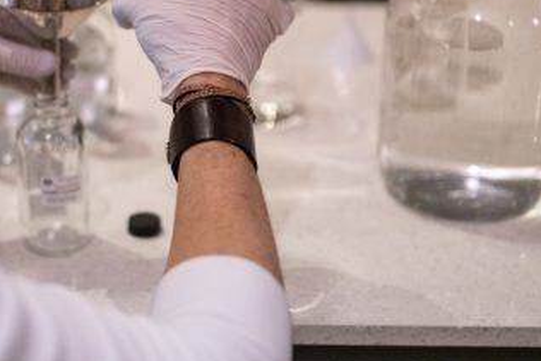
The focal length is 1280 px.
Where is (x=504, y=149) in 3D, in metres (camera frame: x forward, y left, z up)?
(1.47, -0.26, 0.04)

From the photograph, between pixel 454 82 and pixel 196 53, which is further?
pixel 454 82

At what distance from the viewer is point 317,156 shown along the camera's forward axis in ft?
4.85

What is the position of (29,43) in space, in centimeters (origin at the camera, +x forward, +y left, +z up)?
(131, 25, 14)

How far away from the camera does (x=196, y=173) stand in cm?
98

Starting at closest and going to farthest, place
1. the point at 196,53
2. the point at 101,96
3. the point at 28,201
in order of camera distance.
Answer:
the point at 196,53 < the point at 28,201 < the point at 101,96

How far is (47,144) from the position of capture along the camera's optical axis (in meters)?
1.30

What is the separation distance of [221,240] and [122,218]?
1.37 feet

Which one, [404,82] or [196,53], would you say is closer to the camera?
[196,53]

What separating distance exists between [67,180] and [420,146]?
43 cm

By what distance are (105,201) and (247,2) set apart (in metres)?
0.33

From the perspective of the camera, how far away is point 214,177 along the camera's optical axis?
3.19ft

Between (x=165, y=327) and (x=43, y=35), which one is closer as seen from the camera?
(x=165, y=327)

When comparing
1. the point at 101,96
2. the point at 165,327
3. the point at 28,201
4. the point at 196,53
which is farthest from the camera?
the point at 101,96

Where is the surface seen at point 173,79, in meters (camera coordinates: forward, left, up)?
(1.07, 0.08, 0.08)

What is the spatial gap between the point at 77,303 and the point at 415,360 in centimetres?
47

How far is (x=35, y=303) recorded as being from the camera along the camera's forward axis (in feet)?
2.43

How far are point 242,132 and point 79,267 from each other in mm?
288

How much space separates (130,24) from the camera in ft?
3.79

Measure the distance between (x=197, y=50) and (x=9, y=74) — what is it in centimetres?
32

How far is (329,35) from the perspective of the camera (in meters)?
1.85

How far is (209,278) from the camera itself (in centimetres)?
89

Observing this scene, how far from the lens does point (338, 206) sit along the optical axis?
53.9 inches
